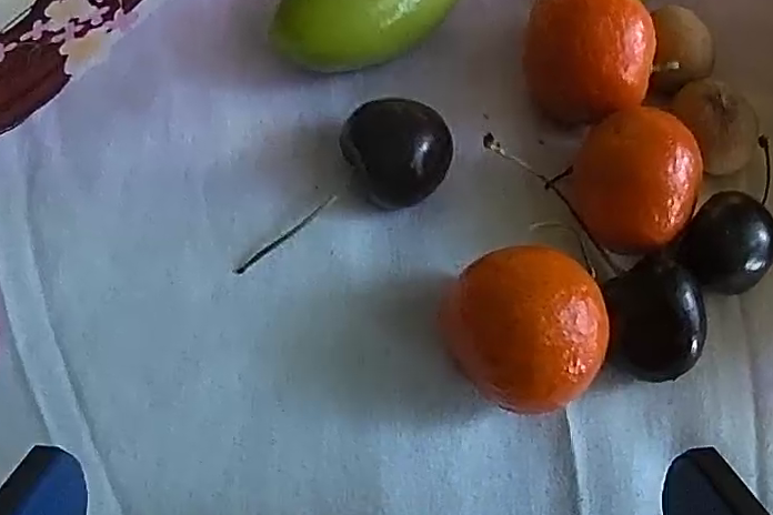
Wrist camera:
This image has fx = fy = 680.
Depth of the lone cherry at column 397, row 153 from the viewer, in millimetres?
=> approximately 157 millimetres
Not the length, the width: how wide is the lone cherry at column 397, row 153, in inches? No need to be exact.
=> approximately 1 inch
